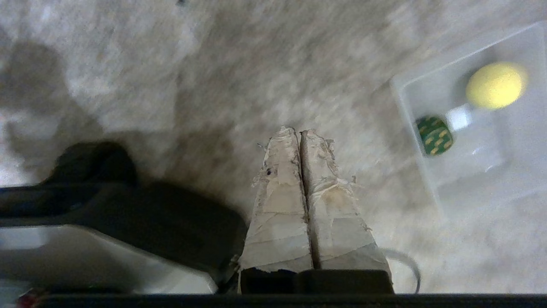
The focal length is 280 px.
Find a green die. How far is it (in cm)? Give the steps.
Pixel: (434, 136)
Opposite edges: (429, 115), (441, 153)
Apparent span = √((441 − 429)² + (153 − 115)²) = 40 px
True span ≈ 6.4 cm
Depth = focal length × true span ÷ apparent span = 280 × 6.4 ÷ 40 = 44.8 cm
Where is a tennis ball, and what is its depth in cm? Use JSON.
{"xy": [495, 86], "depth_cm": 38.7}
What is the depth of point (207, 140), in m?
0.499
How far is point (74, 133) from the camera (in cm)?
50.4
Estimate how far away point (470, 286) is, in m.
0.647
